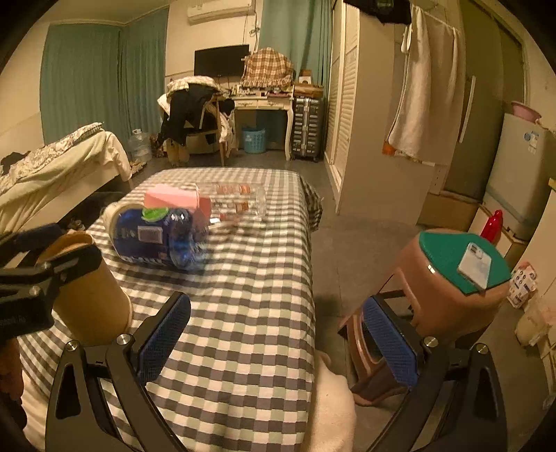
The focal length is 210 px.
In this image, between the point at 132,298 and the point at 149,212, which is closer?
the point at 132,298

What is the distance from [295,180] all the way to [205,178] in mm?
207

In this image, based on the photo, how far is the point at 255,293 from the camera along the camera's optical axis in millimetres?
208

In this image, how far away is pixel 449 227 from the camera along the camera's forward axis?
1280mm

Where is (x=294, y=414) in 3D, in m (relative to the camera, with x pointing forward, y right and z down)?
(0.114, 0.012, 0.132)

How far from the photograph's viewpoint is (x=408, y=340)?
0.065 meters

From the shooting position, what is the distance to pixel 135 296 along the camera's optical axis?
19.2 centimetres

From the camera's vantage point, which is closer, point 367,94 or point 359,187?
point 367,94

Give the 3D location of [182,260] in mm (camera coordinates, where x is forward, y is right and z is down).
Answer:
(211, -101, 28)

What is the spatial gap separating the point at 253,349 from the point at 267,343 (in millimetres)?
13

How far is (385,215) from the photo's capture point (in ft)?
4.254

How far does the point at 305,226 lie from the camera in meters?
0.328

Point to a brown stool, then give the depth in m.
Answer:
(448, 296), 0.274 m

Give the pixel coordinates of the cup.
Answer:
[87, 298]

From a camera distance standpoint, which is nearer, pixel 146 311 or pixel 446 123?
pixel 146 311

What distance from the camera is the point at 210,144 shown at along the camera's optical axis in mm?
2223

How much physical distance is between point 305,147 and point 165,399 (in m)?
2.347

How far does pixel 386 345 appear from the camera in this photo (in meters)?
0.078

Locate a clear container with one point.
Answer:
[236,201]

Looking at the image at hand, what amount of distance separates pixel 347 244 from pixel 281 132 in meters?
1.820
